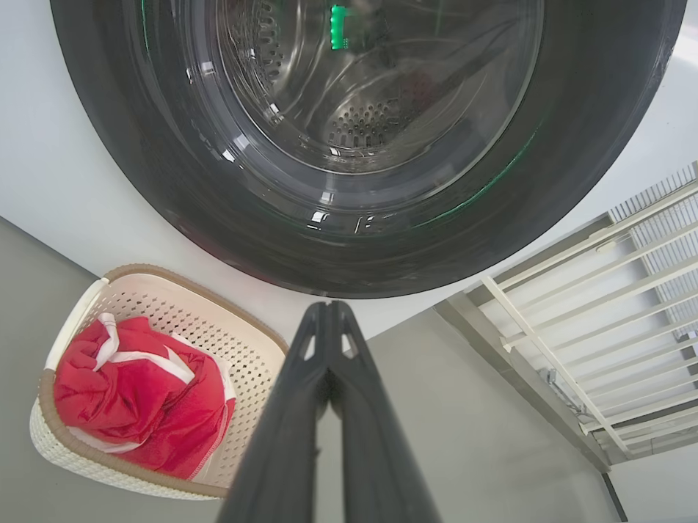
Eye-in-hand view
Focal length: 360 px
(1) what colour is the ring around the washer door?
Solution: The ring around the door is dark grey, close to black.
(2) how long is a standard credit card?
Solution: A standard credit card is about 85.6 mm long.
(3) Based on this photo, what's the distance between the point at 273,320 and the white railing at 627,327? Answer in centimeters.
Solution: Approx. 177.3 cm
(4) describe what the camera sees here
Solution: A gripper points toward a front-loading washer with a round dark door, with a basket of fabric at the lower left and a white barred rack on the right.
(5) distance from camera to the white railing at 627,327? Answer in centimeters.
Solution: Approx. 164.9 cm
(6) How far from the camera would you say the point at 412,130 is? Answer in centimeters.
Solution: Approx. 37.5 cm
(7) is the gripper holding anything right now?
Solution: No, nothing
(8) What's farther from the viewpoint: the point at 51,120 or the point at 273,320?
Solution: The point at 273,320
